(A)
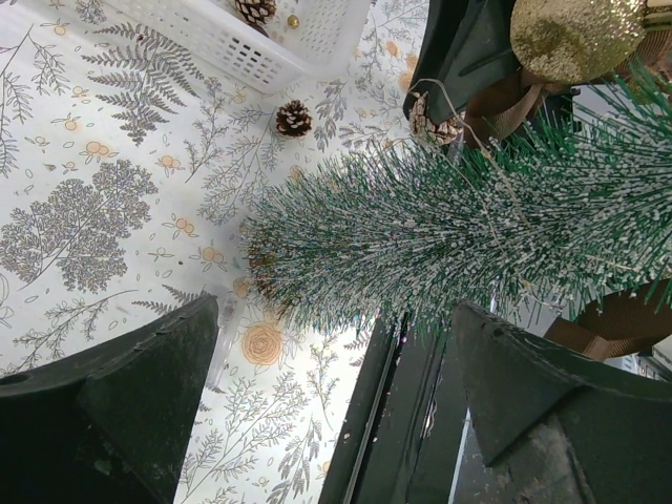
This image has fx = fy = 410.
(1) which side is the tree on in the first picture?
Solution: right
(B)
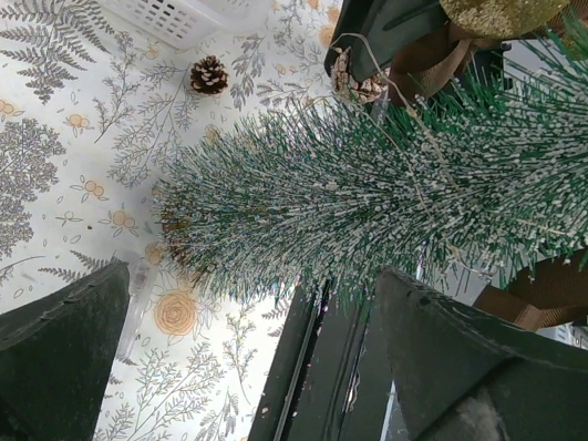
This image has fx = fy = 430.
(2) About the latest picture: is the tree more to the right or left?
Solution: right
